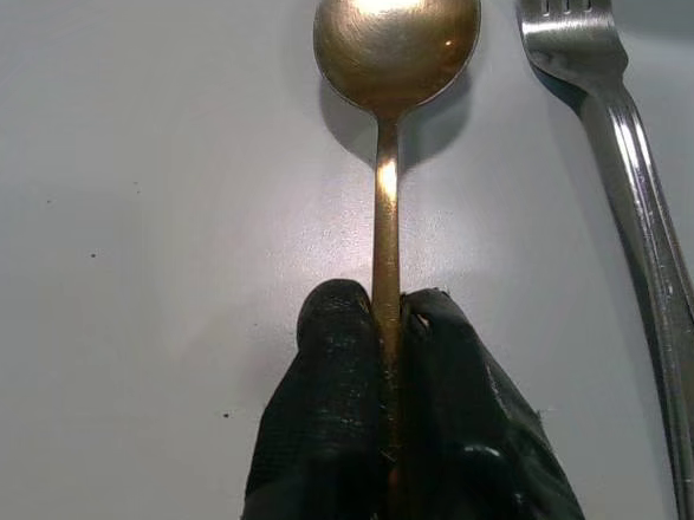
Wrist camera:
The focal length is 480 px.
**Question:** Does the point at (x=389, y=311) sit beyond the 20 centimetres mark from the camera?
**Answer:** No.

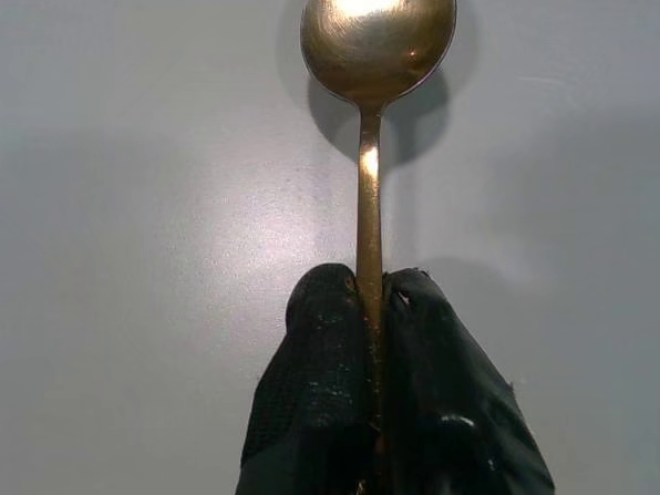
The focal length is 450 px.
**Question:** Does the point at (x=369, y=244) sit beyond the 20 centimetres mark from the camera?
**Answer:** No.

